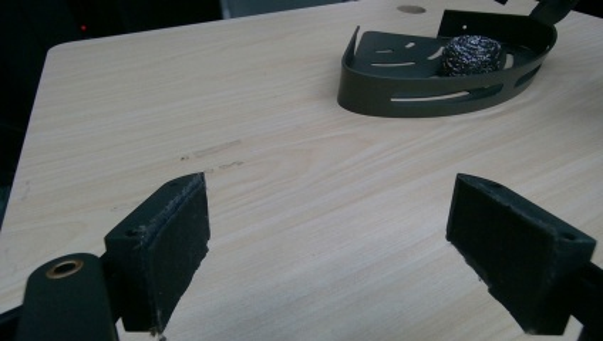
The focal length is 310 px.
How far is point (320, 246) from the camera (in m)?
0.193
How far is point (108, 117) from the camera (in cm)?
29.3
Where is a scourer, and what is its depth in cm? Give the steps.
Position in the image: (472, 56)
Edge pixels: (443, 55), (505, 55)
Size in the image = 505 - 443 = 62 px
Real size ~ 6.2 cm
Distance = focal length * real size / size in the image = 310 * 6.2 / 62 = 31.0 cm
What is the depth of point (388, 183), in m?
0.232
